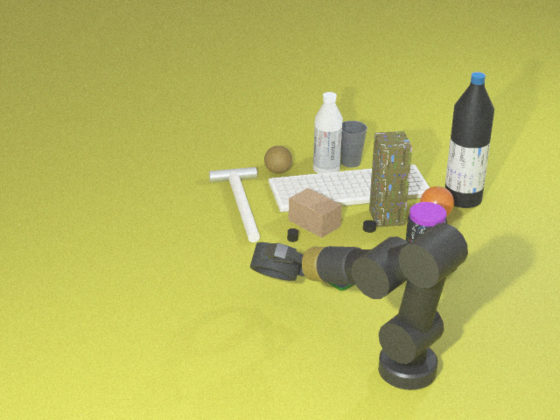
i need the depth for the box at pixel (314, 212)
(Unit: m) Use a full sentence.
The box at pixel (314, 212) is at a depth of 2.4 m.
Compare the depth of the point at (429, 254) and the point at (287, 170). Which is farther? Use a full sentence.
Between the point at (429, 254) and the point at (287, 170), the one lying at greater depth is the point at (287, 170).
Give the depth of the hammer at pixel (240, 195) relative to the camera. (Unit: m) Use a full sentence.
By my estimate, the hammer at pixel (240, 195) is 2.5 m from the camera.
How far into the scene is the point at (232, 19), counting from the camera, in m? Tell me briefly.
The point at (232, 19) sits 3.4 m from the camera.
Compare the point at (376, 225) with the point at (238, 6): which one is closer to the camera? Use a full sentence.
Of the point at (238, 6) and the point at (376, 225), the one nearer the lens is the point at (376, 225).
